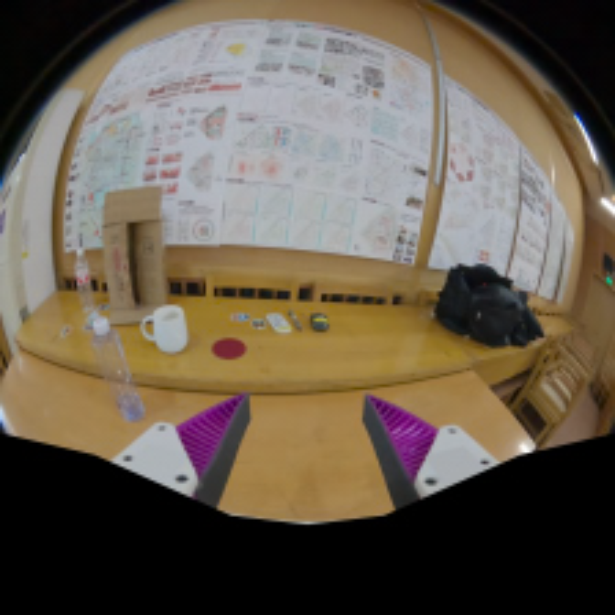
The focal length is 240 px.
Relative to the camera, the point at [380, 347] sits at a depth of 709 mm.
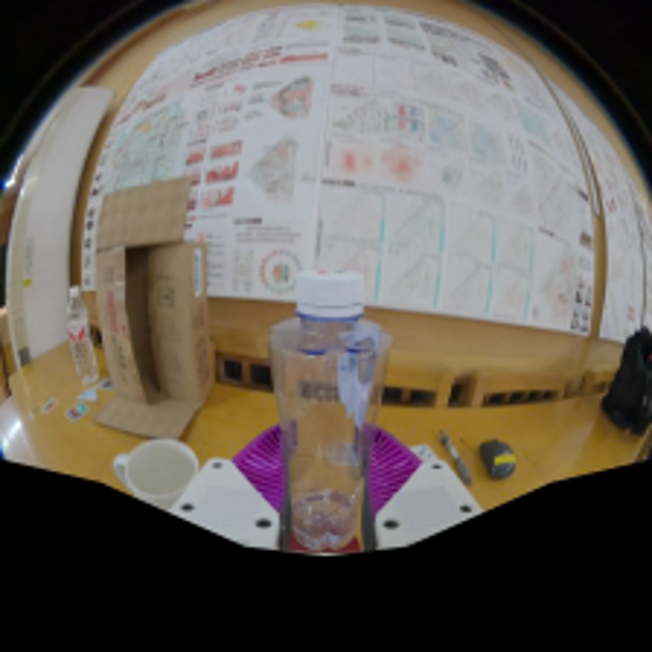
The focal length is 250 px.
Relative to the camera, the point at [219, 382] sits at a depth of 582 mm.
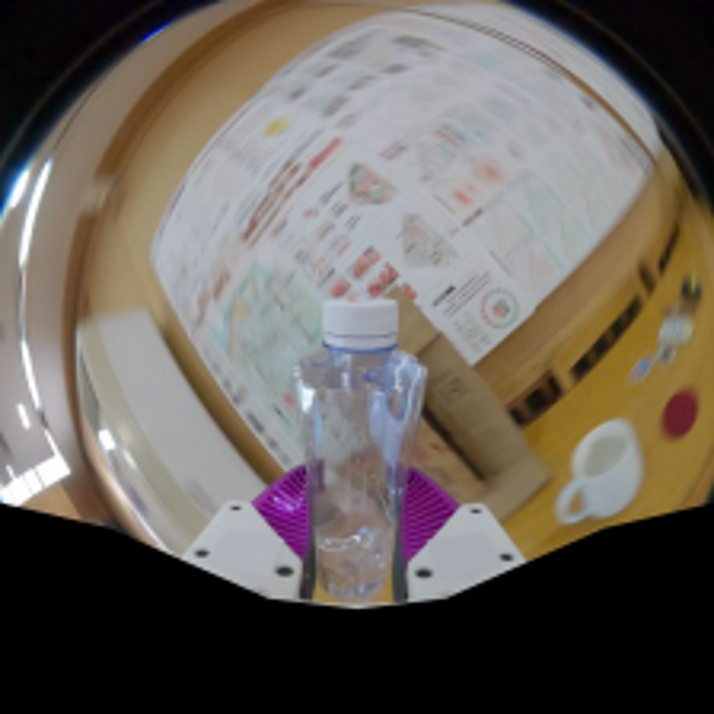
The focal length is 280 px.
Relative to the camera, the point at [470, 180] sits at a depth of 500 mm.
